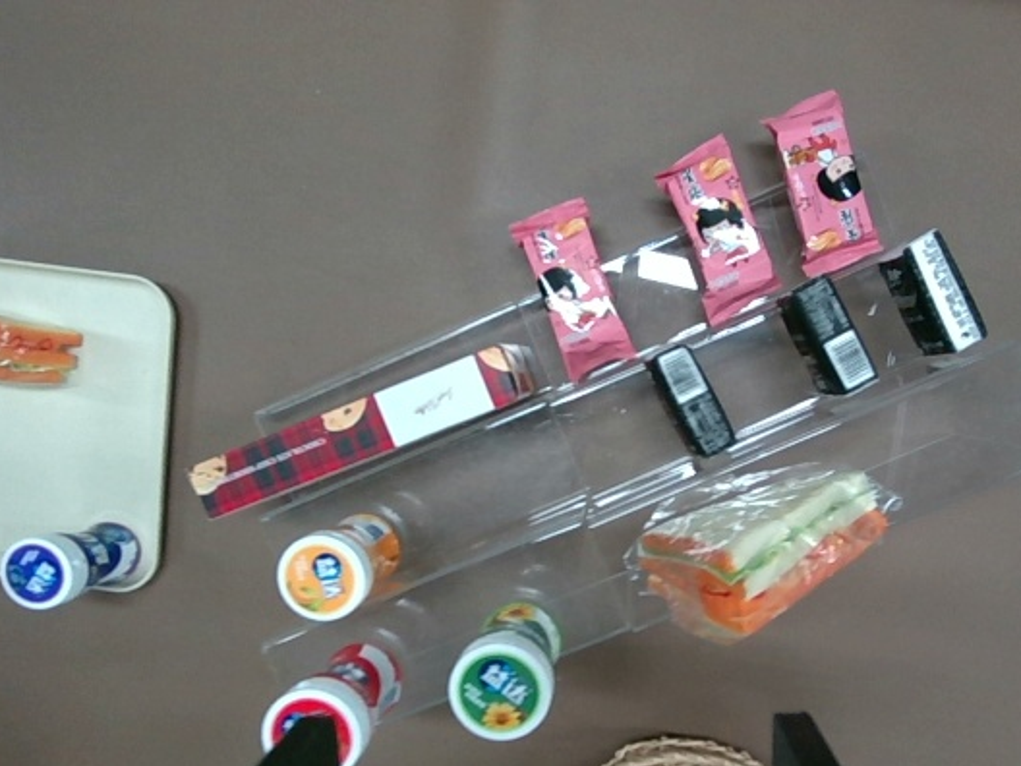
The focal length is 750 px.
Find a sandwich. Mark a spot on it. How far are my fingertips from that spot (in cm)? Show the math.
Where the fingertips would meet: pixel (563, 721), depth ≈ 15.5 cm
Sandwich: pixel (24, 353), depth ≈ 58.6 cm
Forward = object depth − fingertip depth = 58.6 − 15.5 = 43.1 cm
Right of the fingertips ≈ -45.6 cm
Down from the fingertips ≈ -14.3 cm
Straight-line distance = √(forward² + right² + down²) = √(43.1² + (-45.6)² + (-14.3)²) = 64.4 cm
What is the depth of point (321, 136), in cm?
59.9
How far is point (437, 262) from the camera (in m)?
0.606
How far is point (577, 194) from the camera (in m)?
0.597
